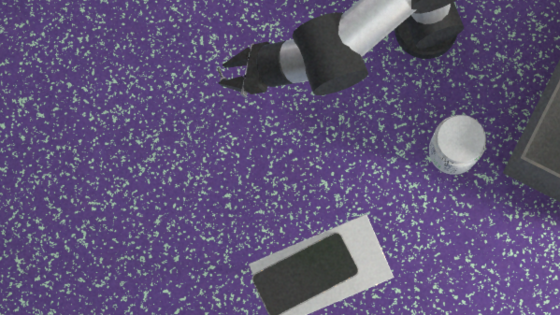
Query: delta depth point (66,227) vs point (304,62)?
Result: Relative to point (304,62), point (66,227) is further back by 0.28 meters.
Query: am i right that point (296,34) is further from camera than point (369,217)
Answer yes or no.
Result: No.
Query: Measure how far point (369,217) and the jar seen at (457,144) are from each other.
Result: A straight line from point (369,217) to the jar seen at (457,144) would be 0.22 meters long.
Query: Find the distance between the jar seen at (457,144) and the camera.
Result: The distance between the camera and the jar seen at (457,144) comes out to 1.35 meters.
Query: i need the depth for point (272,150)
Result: Point (272,150) appears at a camera distance of 1.51 meters.
